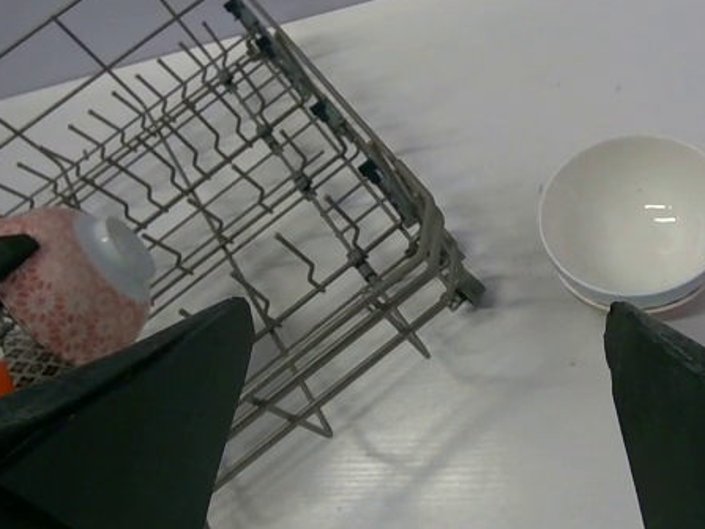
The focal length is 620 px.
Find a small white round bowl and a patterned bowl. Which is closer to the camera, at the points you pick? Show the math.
Small white round bowl: at (639, 209), depth ≈ 45.5 cm
Patterned bowl: at (78, 296), depth ≈ 36.0 cm
Depths: 36.0 < 45.5
Answer: patterned bowl
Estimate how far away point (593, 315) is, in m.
0.453
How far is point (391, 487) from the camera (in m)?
0.436
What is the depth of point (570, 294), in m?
0.466
